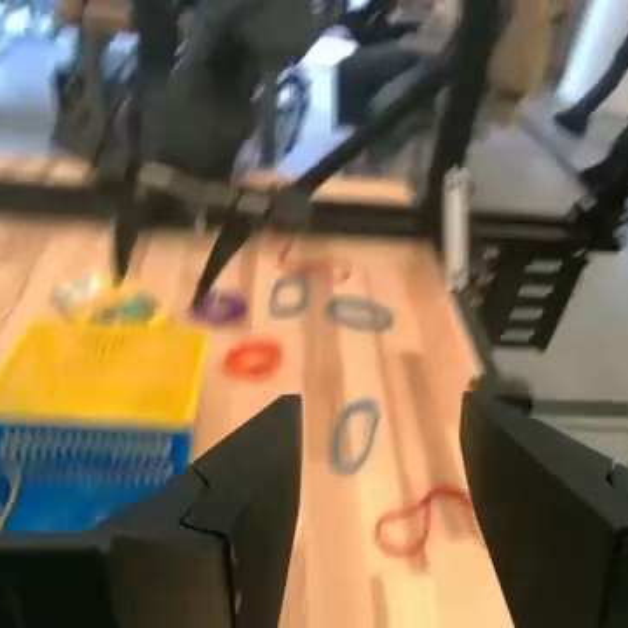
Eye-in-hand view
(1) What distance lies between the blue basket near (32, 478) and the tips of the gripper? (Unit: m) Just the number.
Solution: 0.398
